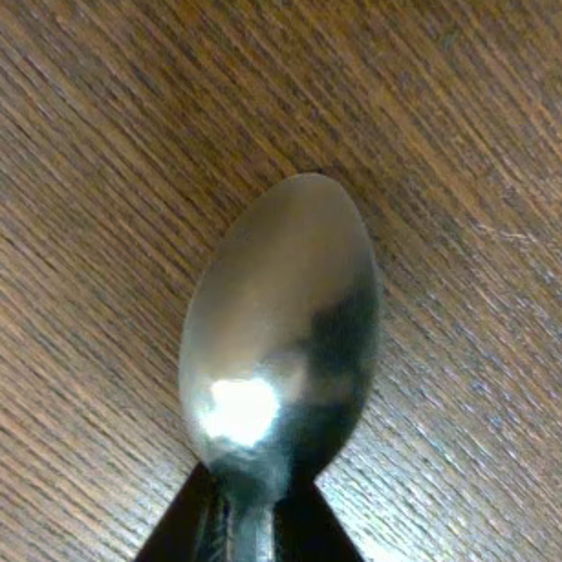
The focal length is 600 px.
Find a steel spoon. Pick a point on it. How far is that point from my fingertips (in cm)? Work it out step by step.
Where the fingertips would meet: at (249, 490), depth ≈ 9.5 cm
Steel spoon: at (282, 312), depth ≈ 7.6 cm
Forward = object depth - fingertip depth = 7.6 - 9.5 = -1.9 cm
Right of the fingertips ≈ 0.4 cm
Down from the fingertips ≈ -3.0 cm
Distance = √(forward² + right² + down²) = √((-1.9)² + 0.4² + (-3.0)²) = 3.6 cm
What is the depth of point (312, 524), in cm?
7.0
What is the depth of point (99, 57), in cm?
7.5
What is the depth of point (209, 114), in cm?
7.8
